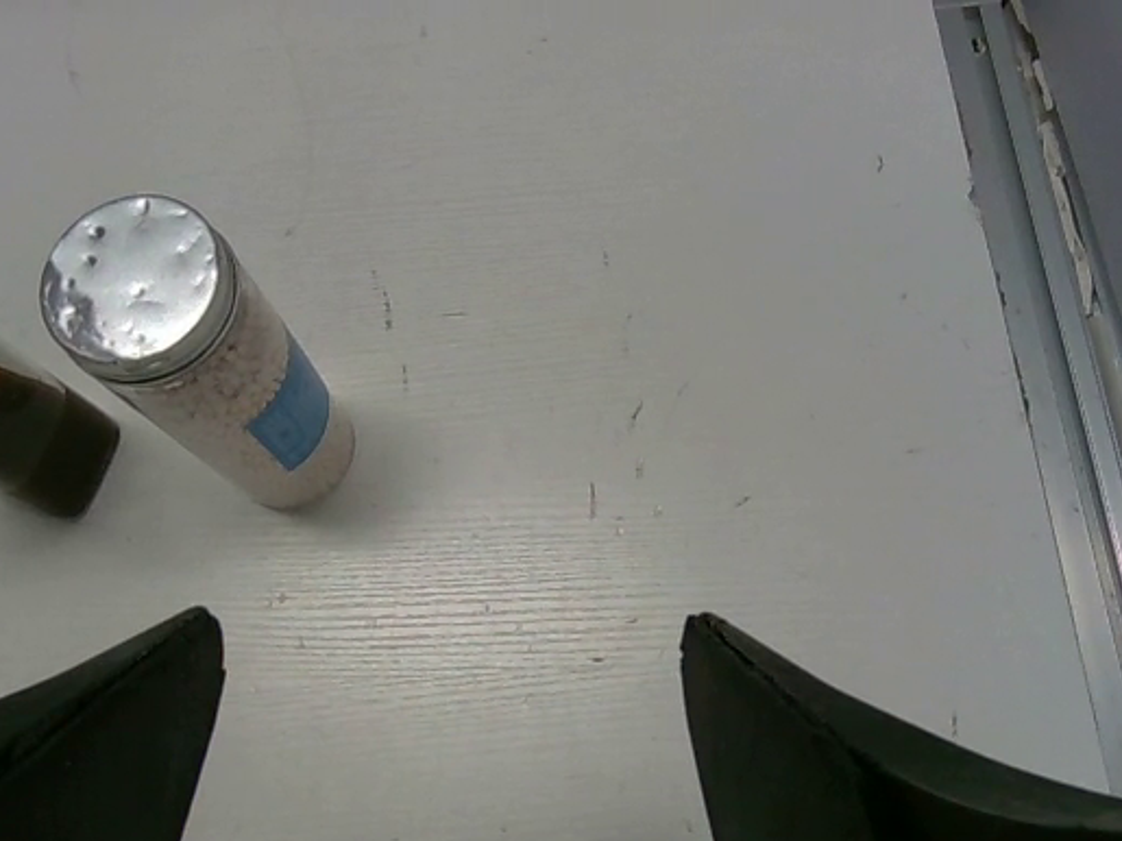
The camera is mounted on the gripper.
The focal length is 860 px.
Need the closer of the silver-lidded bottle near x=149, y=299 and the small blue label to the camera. The silver-lidded bottle.
